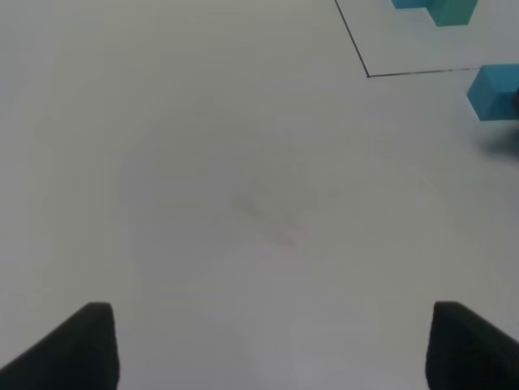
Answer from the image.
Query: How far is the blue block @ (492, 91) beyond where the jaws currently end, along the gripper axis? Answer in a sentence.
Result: The forward distance from the fingertips along the gripper's pointing direction to the blue block @ (492, 91) is 38.6 cm.
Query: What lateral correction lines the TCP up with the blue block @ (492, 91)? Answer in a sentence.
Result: Measured sideways from the fingers, the position of the blue block @ (492, 91) is 22.3 cm to the right.
